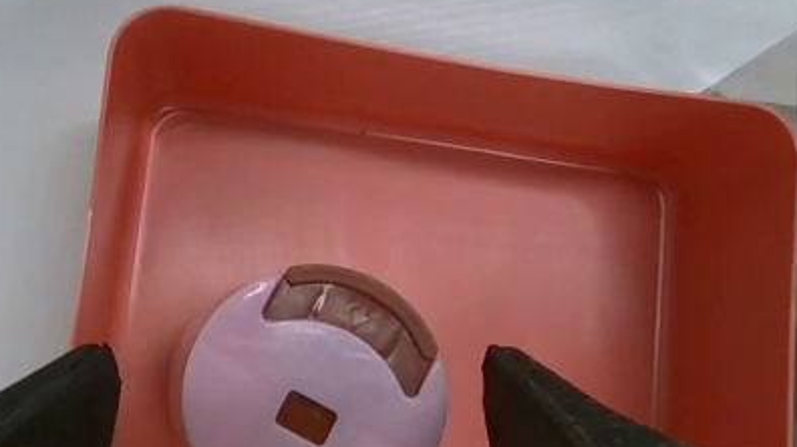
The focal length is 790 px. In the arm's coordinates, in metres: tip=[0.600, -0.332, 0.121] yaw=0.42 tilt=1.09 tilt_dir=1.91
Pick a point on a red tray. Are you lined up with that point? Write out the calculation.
Red tray: pixel (598, 228)
Spot straight below the gripper: (298, 360)
Gap right in the picture ≈ 0.108 m
Gap up in the picture ≈ 0.051 m
Picture right, in the arm's axes = (cos(yaw), sin(yaw)) = (cos(0.42), sin(0.42)) = (0.913, 0.408)
Picture up, in the arm's axes = (-sin(yaw), cos(yaw)) = (-0.408, 0.913)
Move = gap right × picture right + gap up × picture up = 0.108 × (0.913, 0.408) + 0.051 × (-0.408, 0.913) = (0.078, 0.091) m
New position = tip + move = (0.600, -0.332) + (0.078, 0.091) = (0.678, -0.241) m
Distance to move = √(0.078² + 0.091²) = 0.120 m
Lined up (within 0.02 m)? 0.120 ≥ 0.02, so no
